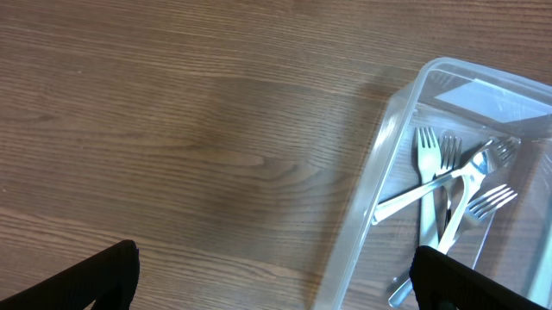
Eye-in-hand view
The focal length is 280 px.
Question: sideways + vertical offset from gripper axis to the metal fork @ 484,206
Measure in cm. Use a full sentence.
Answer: The alignment correction needed for the metal fork @ 484,206 in the gripper's frame is 24cm right and 12cm down.

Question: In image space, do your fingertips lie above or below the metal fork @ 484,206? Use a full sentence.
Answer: In the image, the fingertips are below the metal fork @ 484,206.

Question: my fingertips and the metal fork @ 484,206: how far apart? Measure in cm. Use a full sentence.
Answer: The straight-line distance between the gripper tips and the metal fork @ 484,206 is 33cm.

